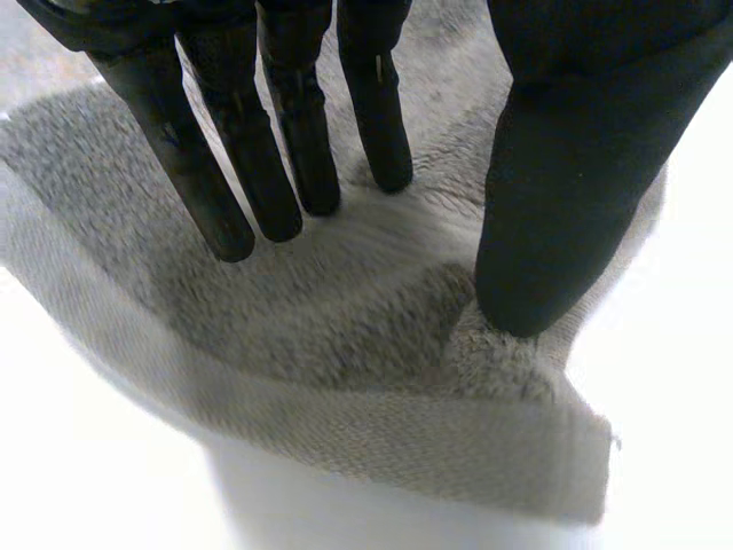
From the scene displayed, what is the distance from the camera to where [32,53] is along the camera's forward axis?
22.77 inches

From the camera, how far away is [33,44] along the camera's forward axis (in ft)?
1.887
